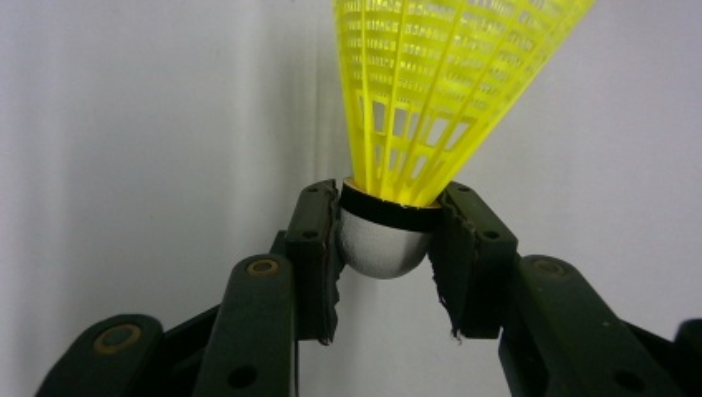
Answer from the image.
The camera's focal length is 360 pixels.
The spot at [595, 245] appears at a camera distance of 15.5 centimeters.
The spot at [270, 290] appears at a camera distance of 6.4 centimeters.
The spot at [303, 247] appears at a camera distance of 7.3 centimeters.
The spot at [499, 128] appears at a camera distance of 14.6 centimeters.
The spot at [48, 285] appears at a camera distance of 12.1 centimeters.
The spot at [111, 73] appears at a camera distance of 12.3 centimeters.
